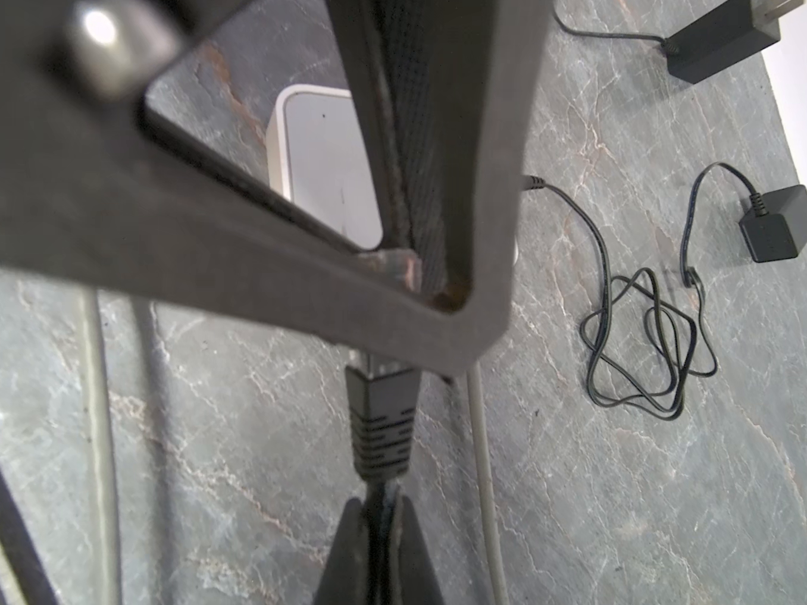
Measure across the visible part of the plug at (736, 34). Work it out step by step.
Physical size ≈ 3.7 cm
Edges: (720, 4), (748, 56)
Apparent size = √((748 − 720)² + (56 − 4)²) = 59 px
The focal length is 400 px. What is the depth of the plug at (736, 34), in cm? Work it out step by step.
Distance = focal length × physical size / apparent size = 400 × 3.7 / 59 = 25.1 cm
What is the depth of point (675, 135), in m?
0.281
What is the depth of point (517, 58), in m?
0.042
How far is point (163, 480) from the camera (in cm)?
13.4
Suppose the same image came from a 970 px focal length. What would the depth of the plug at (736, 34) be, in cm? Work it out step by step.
Distance = focal length × physical size / apparent size = 970 × 3.7 / 59 = 60.8 cm
